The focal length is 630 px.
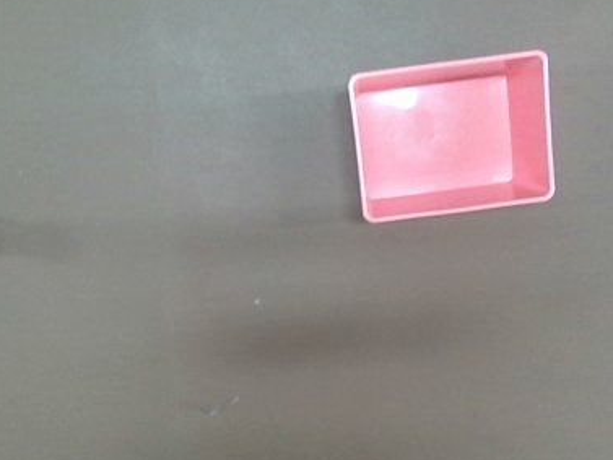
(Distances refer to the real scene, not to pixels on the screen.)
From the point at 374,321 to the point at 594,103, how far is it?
26.1 centimetres

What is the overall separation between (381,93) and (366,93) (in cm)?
1.2

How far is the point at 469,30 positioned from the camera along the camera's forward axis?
1.705 ft

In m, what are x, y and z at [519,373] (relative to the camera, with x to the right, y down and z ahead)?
(0.193, 0.130, 0.564)

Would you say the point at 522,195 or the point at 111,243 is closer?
the point at 522,195

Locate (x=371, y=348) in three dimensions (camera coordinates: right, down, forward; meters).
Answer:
(0.058, 0.107, 0.559)

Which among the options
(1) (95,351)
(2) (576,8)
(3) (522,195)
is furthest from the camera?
(1) (95,351)

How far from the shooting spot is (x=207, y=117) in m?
0.53

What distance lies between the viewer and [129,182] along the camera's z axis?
1.759ft

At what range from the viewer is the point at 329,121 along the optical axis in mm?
530

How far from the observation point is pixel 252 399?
22.30 inches

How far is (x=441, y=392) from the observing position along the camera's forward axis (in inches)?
22.29

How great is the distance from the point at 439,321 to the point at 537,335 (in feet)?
0.29

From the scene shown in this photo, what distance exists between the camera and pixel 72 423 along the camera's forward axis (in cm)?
56.9

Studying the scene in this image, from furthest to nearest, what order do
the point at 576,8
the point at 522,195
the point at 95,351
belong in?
1. the point at 95,351
2. the point at 576,8
3. the point at 522,195

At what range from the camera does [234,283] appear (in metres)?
0.55

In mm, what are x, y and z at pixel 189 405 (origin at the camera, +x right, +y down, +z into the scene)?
(-107, 161, 567)

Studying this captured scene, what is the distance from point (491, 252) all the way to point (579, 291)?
8.8cm

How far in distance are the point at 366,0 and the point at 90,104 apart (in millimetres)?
242

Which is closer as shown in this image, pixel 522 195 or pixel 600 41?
pixel 522 195

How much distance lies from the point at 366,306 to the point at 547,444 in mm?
218

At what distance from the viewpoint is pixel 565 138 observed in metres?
0.53

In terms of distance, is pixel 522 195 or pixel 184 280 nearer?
pixel 522 195
